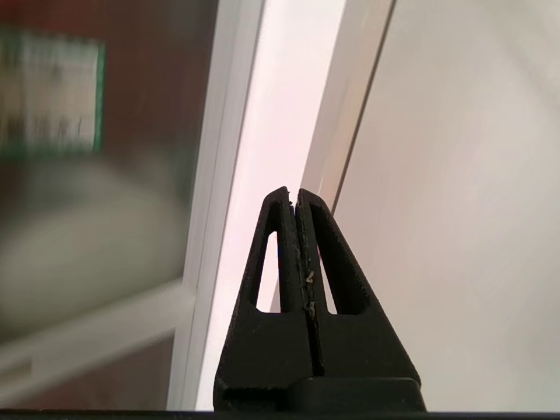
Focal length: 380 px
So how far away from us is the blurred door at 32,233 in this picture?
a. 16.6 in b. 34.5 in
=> a. 16.6 in
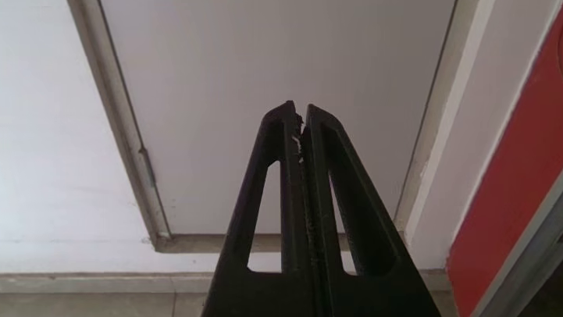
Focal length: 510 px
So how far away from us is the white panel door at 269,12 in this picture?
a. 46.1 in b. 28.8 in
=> b. 28.8 in
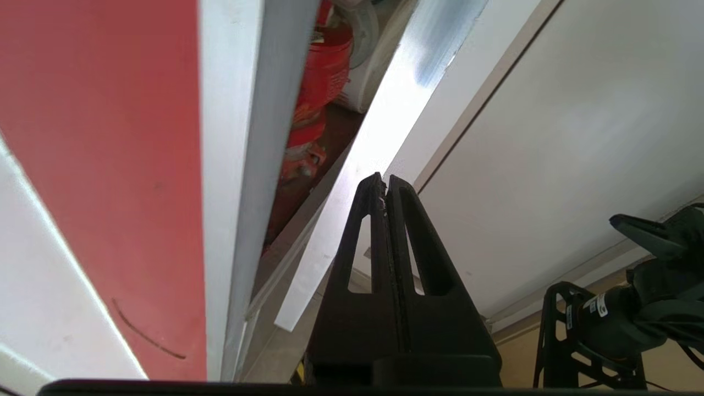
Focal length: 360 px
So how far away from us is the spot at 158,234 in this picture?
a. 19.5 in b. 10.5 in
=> b. 10.5 in
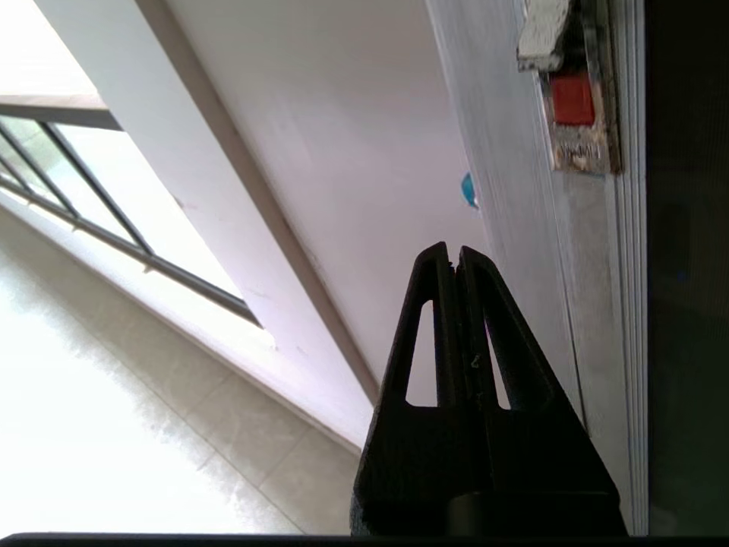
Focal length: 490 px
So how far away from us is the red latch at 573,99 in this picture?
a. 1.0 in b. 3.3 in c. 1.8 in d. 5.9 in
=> d. 5.9 in
